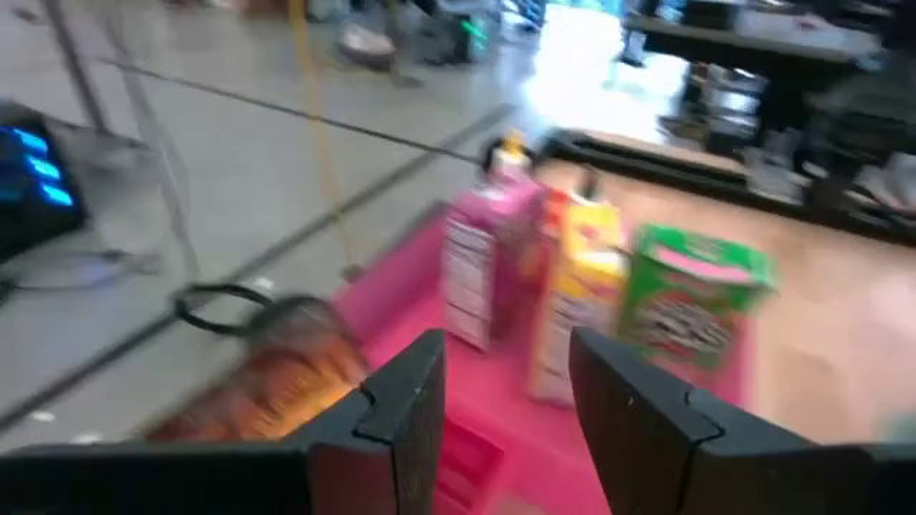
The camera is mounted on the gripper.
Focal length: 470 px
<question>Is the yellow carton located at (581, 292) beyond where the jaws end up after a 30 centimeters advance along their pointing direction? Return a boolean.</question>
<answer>false</answer>
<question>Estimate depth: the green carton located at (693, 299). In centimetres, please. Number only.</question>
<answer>28.3</answer>
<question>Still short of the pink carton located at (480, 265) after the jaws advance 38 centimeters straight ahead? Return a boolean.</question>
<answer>false</answer>
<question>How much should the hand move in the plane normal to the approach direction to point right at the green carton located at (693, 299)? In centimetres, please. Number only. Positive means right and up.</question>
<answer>13.1, -6.3</answer>
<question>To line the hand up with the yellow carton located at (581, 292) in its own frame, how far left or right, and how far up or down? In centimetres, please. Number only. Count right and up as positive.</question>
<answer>5.8, -5.2</answer>
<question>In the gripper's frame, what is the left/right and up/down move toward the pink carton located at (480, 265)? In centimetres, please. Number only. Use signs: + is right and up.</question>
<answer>0.2, -5.5</answer>
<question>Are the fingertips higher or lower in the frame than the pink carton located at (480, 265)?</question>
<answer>lower</answer>
